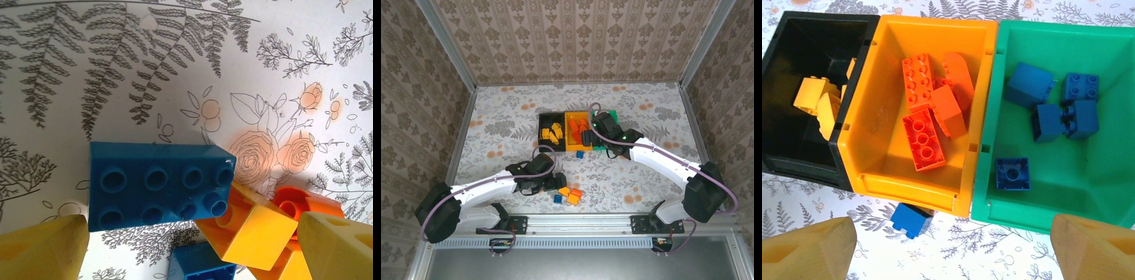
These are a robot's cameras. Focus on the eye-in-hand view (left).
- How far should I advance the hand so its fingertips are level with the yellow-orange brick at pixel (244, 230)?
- 0.4 inches.
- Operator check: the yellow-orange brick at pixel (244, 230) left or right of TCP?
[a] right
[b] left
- a
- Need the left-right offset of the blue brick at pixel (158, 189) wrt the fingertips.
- 0.5 inches left.
